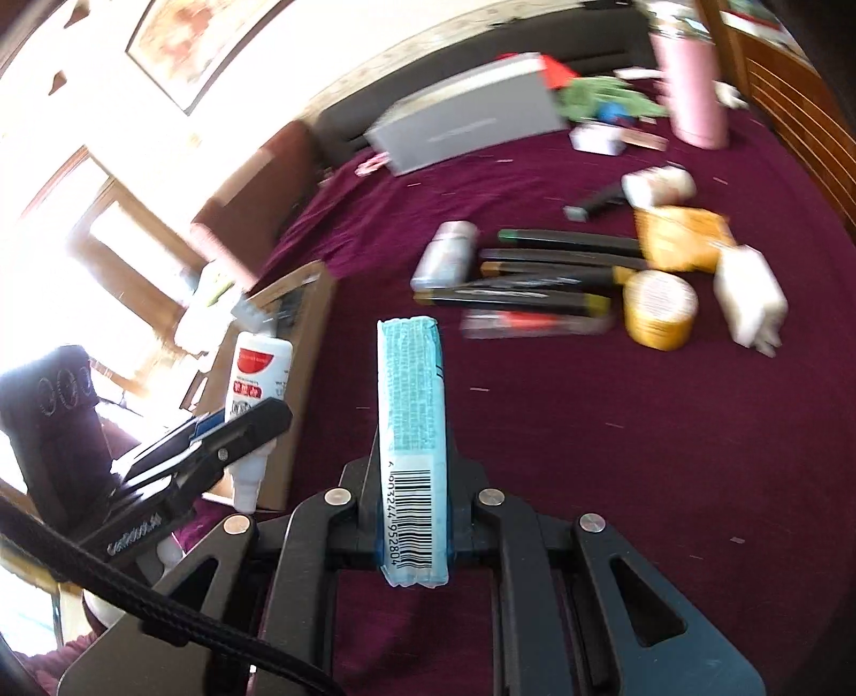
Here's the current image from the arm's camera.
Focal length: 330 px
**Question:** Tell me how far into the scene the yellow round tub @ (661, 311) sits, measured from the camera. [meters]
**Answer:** 0.149

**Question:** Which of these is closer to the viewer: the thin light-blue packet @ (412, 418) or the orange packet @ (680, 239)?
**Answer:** thin light-blue packet

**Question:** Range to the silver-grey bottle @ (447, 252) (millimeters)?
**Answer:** 282

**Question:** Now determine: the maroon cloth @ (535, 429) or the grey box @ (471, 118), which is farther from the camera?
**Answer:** grey box

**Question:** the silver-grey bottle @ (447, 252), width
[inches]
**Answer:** 1.8

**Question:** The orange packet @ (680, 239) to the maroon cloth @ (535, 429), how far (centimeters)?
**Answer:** 17.7

